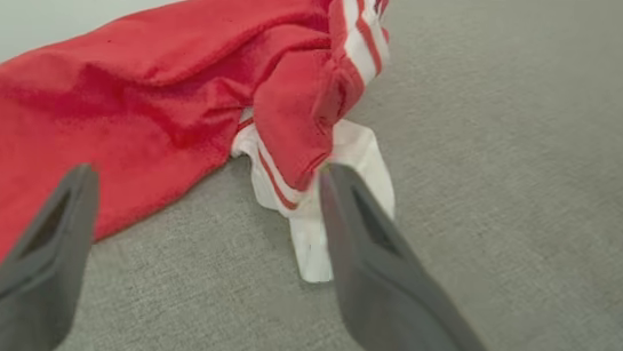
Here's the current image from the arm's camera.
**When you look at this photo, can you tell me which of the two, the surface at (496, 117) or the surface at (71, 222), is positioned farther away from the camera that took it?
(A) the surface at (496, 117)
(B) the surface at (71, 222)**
A

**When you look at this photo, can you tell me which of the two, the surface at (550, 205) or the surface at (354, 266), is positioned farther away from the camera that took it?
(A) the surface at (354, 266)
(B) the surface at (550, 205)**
B

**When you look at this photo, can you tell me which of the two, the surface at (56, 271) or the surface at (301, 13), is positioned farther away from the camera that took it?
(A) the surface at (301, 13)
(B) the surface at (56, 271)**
A

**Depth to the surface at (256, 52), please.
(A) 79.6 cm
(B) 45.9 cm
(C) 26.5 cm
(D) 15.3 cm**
C

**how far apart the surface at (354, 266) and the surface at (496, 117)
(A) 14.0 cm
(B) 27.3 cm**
B

